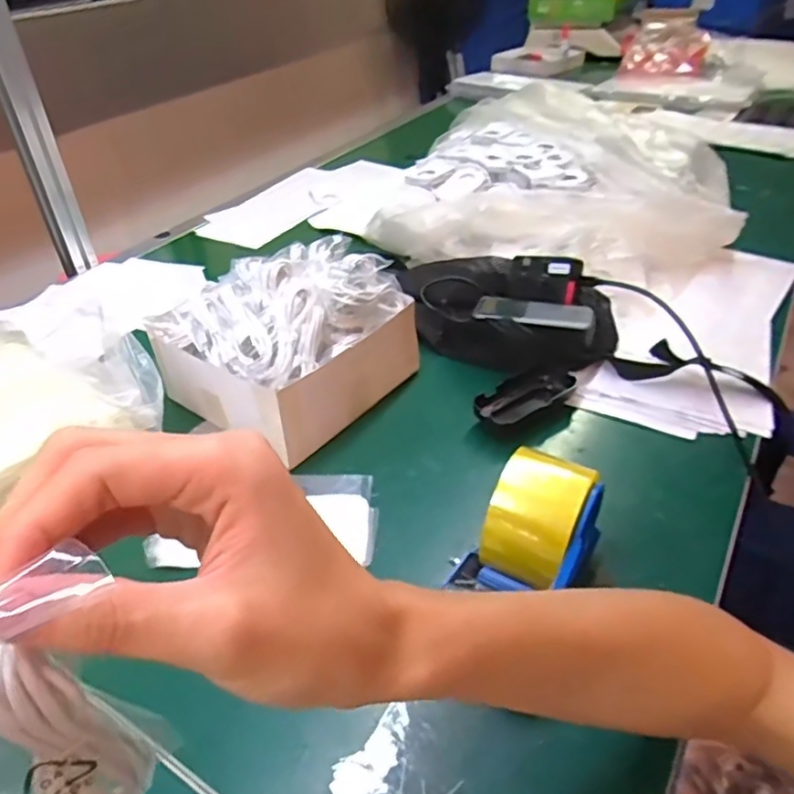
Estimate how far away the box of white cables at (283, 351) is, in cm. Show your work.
Edges: (183, 406), (390, 261)
True size ≈ 26.4 cm
Size in the image = √((390 − 183)² + (406 − 261)²) = 253 px
Focal length ≈ 620 px
Depth = focal length × true size / size in the image = 620 × 26.4 / 253 = 64.7 cm
